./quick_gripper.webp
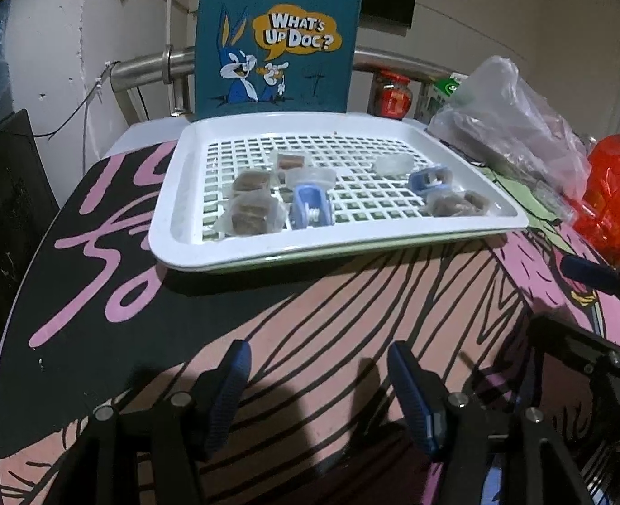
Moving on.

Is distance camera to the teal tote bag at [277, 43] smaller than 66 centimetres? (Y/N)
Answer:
Y
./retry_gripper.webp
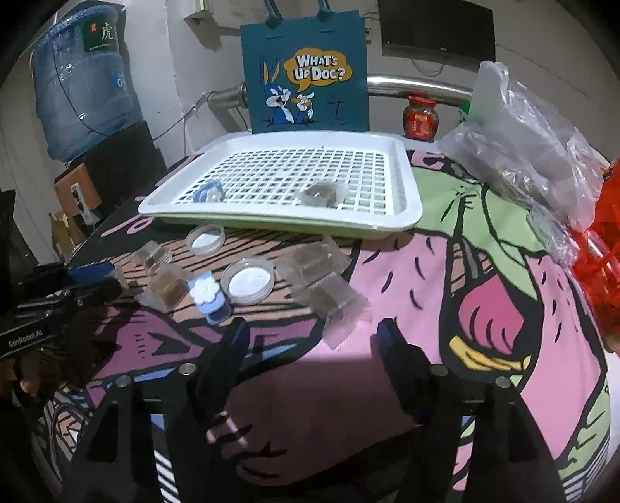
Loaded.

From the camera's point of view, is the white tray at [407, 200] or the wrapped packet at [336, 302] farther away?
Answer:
the white tray
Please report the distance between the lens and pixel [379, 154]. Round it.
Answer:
34 centimetres
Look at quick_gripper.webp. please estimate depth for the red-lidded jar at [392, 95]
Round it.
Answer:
48 centimetres
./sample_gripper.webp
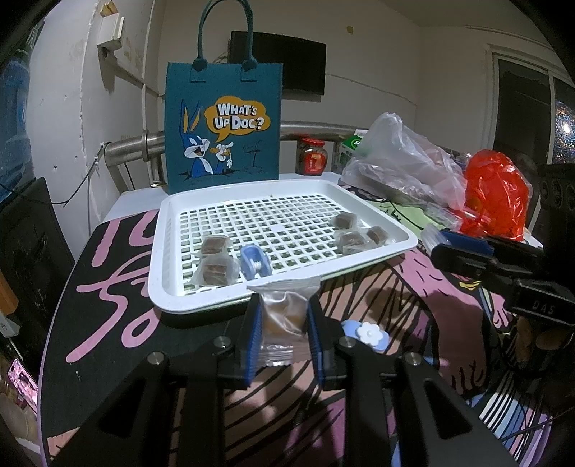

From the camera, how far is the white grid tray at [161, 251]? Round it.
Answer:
21 centimetres
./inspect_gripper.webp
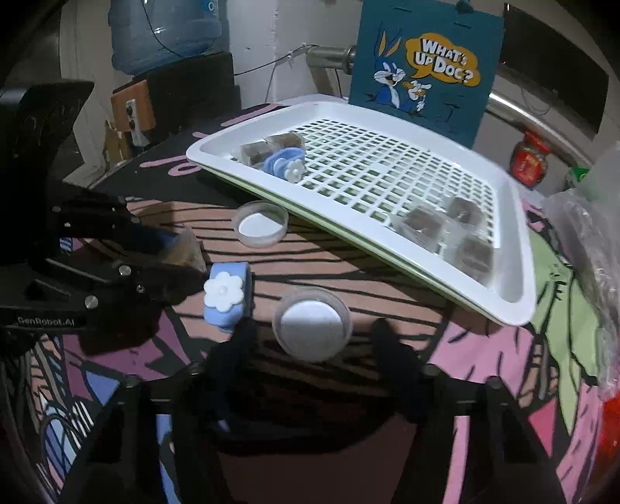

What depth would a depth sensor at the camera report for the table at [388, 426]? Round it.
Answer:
9 centimetres
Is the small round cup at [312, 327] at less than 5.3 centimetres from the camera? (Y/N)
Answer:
N
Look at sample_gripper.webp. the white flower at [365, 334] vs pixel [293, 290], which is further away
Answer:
the white flower at [365, 334]
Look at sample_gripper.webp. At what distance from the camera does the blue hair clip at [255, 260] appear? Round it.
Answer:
22 centimetres
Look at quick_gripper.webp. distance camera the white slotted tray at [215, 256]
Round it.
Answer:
14 centimetres
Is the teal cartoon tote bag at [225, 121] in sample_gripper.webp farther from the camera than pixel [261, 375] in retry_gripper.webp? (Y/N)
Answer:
Y
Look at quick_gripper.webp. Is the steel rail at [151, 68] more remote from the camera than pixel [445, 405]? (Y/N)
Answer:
Y
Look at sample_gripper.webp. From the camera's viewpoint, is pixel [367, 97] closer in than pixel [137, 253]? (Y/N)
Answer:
N
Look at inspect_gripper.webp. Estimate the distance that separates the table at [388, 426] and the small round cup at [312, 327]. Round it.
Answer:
7 centimetres
